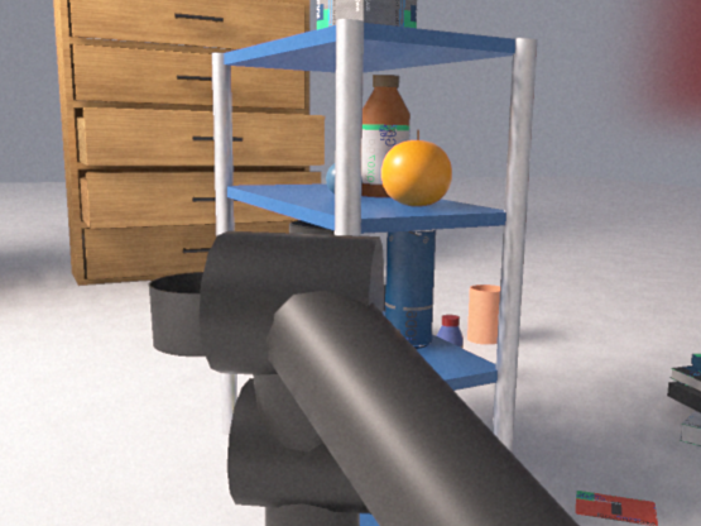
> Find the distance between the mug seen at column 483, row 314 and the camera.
1370 mm
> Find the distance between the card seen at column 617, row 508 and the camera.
773 mm
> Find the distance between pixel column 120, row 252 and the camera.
1866 mm
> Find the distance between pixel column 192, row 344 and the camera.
1290 mm
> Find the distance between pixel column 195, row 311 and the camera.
1277 mm
